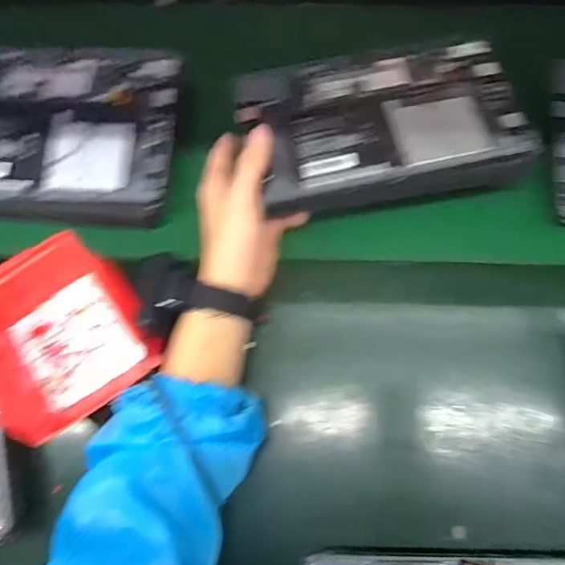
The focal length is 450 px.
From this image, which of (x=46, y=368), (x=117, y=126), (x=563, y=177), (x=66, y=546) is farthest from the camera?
(x=117, y=126)

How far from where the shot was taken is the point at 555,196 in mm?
390

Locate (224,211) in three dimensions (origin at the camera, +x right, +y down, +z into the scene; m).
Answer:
(-0.040, -0.054, 0.394)

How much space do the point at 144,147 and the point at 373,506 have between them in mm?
482

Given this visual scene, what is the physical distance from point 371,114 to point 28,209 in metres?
0.343

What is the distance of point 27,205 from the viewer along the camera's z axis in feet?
1.661

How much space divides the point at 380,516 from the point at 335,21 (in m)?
0.577

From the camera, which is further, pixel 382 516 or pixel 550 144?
pixel 382 516

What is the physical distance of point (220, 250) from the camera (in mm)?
393

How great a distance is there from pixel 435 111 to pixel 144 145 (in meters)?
0.281

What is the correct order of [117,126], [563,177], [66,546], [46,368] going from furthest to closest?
[117,126]
[46,368]
[563,177]
[66,546]

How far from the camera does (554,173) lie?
391 millimetres

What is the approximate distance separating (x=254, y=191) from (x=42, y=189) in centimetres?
23.2

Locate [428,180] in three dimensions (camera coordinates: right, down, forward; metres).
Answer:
(0.133, -0.089, 0.399)

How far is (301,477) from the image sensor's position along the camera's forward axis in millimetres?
550

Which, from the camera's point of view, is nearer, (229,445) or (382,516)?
(229,445)

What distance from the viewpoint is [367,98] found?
44.8cm

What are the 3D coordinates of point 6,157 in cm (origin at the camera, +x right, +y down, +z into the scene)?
(-25.8, -11.6, 52.9)

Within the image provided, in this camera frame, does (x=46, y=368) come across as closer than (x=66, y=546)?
No

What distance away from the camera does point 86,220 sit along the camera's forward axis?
1.681 ft

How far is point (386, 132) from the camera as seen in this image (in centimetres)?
42.2

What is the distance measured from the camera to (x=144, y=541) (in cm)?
31.5

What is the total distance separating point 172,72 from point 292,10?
5.54 inches
